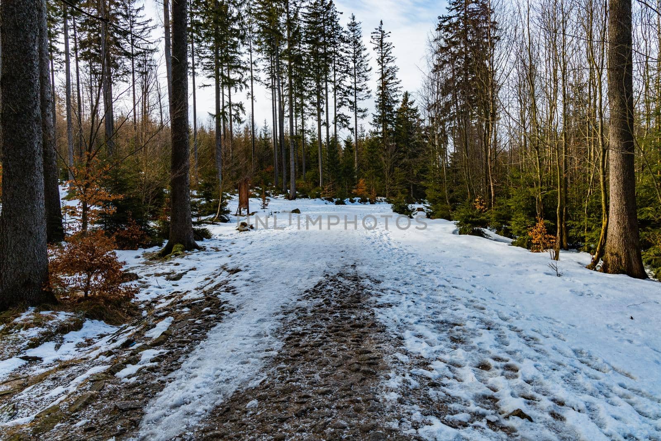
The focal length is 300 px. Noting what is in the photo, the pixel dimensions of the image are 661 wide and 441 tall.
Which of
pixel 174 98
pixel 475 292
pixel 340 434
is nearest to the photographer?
pixel 340 434

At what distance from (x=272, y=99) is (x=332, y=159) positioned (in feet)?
28.4

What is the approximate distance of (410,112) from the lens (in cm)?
3431

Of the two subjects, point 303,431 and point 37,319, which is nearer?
point 303,431

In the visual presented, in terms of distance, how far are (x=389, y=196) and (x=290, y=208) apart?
13.6 m

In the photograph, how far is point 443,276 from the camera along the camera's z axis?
6.08 meters

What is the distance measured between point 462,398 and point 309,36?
29.1 metres

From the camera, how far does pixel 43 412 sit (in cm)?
244

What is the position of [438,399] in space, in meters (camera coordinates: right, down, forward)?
(0.91, 1.50, 2.57)

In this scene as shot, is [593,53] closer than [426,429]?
No

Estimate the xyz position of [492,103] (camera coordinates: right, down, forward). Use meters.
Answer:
(6.04, -4.37, 11.35)

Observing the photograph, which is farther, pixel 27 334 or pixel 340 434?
pixel 27 334

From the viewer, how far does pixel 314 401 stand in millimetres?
2547

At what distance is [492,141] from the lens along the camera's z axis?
13039 mm

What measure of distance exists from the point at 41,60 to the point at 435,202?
17.2m

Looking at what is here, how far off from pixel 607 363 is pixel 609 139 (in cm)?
534

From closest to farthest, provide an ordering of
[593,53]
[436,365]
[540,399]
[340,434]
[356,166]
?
[340,434] < [540,399] < [436,365] < [593,53] < [356,166]

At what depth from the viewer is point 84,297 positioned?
184 inches

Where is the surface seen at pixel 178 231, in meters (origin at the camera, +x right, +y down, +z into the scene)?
(-4.11, 0.29, 8.23)

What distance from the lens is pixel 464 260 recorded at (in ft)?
23.7

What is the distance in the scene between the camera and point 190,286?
5.84 meters

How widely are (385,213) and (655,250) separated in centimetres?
1257

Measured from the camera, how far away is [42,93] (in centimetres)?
698
